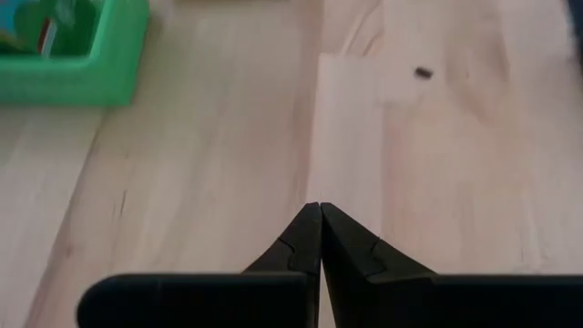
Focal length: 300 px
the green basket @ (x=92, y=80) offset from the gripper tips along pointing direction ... 2.5 inches
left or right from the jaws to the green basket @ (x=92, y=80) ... Left
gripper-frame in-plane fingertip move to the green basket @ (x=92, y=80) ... 4.6 inches left / 1.8 inches up
